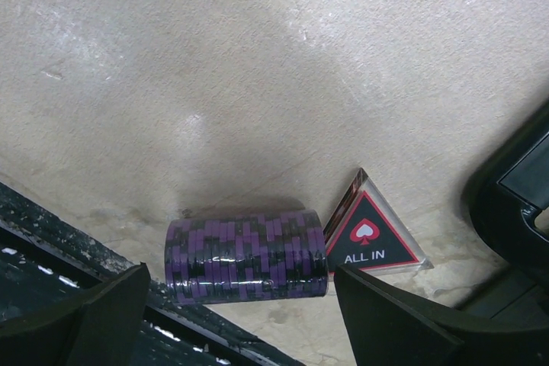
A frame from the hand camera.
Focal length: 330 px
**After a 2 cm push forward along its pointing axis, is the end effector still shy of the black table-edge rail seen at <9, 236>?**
Yes.

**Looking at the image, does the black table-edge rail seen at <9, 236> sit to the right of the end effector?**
No.

